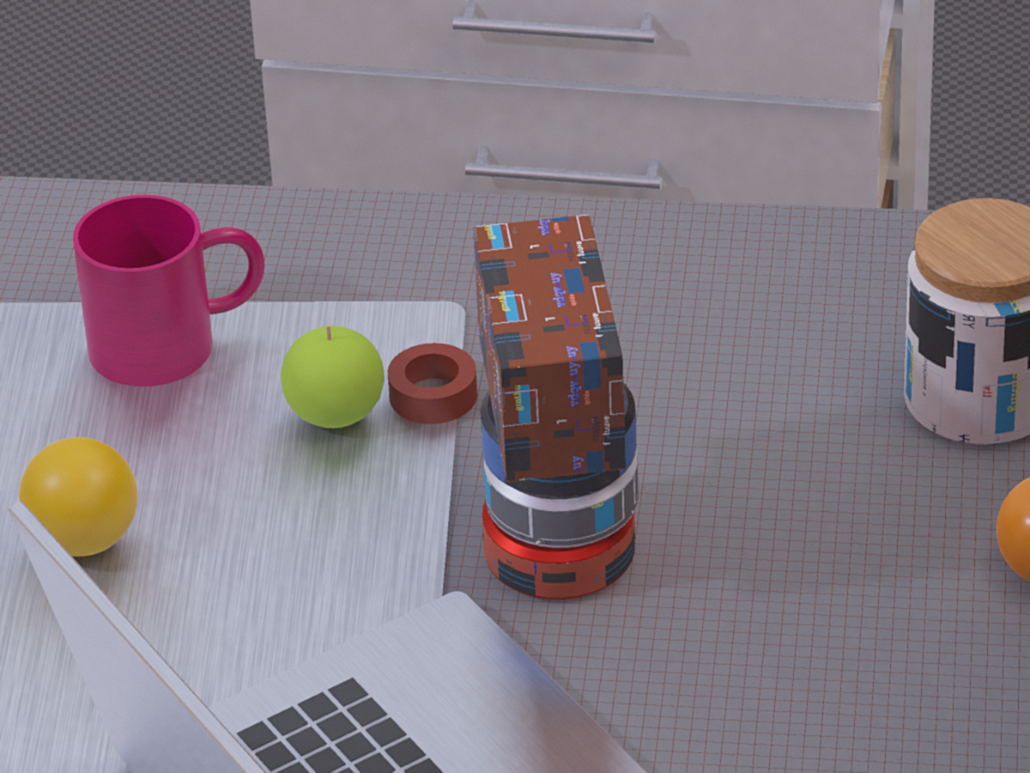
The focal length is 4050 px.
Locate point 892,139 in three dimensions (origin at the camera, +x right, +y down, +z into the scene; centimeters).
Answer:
(33.4, -21.8, 358.4)

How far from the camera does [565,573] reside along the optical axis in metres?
2.23

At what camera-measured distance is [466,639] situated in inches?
86.71

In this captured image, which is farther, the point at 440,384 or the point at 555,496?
the point at 440,384

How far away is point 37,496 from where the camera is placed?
2247mm

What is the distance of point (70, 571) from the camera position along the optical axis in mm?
1971

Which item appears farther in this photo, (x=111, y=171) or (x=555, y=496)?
(x=111, y=171)

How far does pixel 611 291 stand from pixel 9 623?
444 mm

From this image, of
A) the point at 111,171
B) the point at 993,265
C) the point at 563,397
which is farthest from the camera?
the point at 111,171

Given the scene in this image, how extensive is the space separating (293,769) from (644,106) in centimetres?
138.5

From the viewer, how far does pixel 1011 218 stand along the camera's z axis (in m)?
2.30

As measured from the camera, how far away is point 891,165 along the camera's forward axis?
11.695 ft

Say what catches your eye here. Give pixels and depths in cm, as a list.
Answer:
- box [549,348]: 212.5 cm
- mug [152,288]: 235.6 cm

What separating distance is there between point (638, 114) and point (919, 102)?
0.912 feet

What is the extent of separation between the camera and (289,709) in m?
2.16

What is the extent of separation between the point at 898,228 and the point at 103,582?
0.56m

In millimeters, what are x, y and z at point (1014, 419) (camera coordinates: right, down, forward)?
(286, 19, 2319)

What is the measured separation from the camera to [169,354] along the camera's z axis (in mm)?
2390
